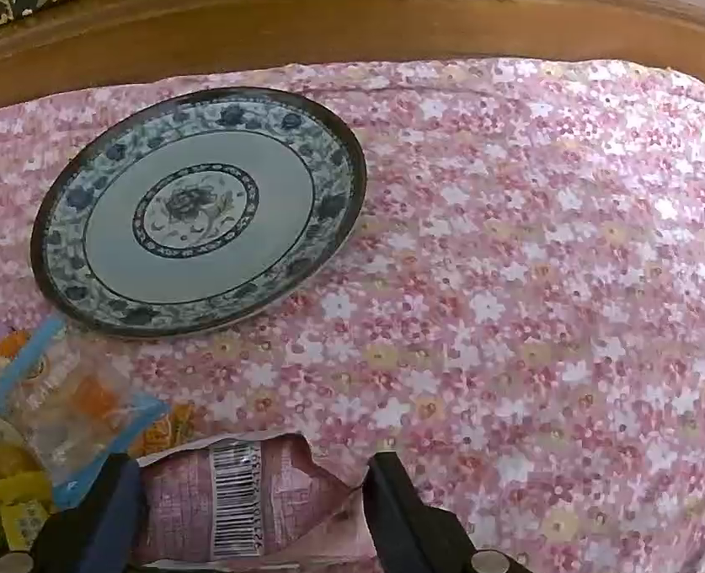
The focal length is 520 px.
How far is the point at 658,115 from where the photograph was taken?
0.27m

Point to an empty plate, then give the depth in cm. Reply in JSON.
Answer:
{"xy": [87, 204], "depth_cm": 26.3}

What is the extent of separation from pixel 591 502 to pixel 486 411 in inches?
2.06

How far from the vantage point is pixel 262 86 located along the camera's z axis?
0.30 m

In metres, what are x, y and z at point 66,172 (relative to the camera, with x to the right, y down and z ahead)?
(-0.164, -0.071, 0.265)

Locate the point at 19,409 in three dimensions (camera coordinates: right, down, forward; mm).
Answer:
(-120, 44, 156)

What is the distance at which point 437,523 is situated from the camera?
3.37 inches

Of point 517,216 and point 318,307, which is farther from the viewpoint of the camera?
point 517,216

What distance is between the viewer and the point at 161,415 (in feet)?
0.52

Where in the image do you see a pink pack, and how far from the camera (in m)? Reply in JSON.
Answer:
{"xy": [247, 507], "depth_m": 0.102}

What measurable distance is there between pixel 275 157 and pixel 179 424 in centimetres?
15.8

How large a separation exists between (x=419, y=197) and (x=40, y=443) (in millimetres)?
199

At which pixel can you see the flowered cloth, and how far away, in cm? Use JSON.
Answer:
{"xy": [592, 313], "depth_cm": 20.4}

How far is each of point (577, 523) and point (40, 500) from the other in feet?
0.59

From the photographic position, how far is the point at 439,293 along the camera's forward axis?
21.3 cm

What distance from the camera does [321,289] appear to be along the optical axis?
0.716 ft

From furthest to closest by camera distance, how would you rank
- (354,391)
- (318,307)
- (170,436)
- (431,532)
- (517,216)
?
1. (517,216)
2. (318,307)
3. (354,391)
4. (170,436)
5. (431,532)

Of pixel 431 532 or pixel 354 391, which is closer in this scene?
pixel 431 532

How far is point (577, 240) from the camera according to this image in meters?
0.23

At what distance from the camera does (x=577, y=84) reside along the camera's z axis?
0.899 feet

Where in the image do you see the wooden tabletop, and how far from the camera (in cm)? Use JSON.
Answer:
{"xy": [339, 10], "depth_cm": 27.5}
